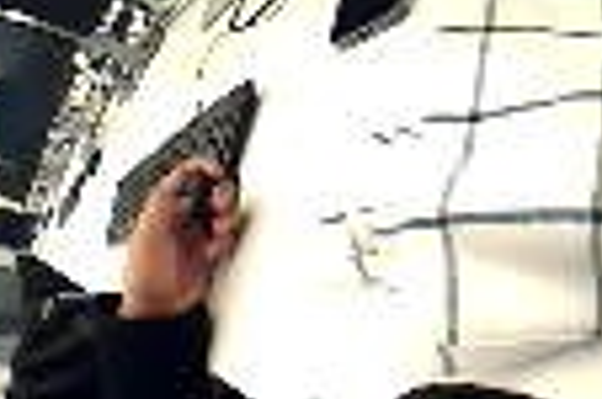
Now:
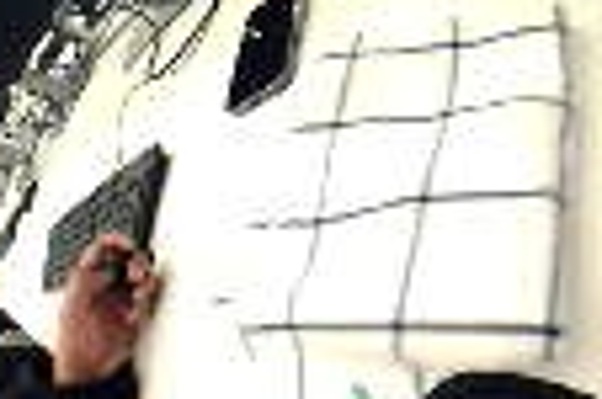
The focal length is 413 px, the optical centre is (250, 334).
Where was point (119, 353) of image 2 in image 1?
[195, 290]
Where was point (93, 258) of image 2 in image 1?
[175, 182]
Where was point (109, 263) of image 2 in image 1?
[191, 189]
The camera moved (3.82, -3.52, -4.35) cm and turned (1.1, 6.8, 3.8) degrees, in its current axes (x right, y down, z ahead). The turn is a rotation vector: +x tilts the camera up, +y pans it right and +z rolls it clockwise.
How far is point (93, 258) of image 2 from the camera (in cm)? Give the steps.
Same point in image 1: (175, 182)
Lens distortion: too large to triangulate
Estimated depth ≈ 35.4 cm
